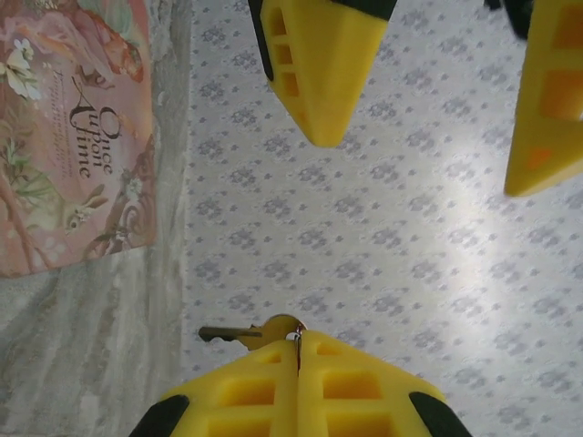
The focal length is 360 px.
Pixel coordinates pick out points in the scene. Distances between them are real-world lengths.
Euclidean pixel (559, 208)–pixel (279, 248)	49cm
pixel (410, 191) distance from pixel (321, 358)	60cm
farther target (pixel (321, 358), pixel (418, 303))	pixel (418, 303)
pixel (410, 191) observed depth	63cm
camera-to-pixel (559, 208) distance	61cm
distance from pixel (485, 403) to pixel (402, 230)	32cm
